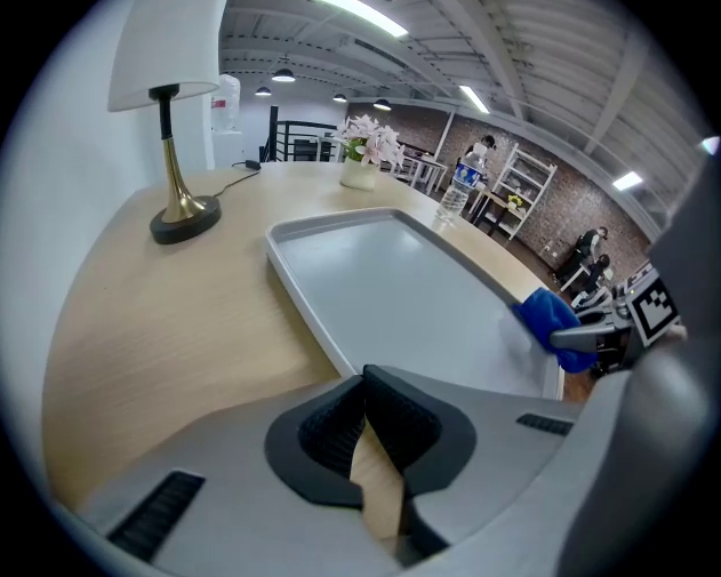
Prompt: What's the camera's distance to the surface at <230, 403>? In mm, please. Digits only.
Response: 98

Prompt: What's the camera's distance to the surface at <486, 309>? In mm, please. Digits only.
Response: 212

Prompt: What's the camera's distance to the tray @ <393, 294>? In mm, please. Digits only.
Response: 194

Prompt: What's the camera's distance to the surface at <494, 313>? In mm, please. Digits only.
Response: 210

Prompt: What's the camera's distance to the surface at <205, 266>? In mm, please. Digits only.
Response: 172

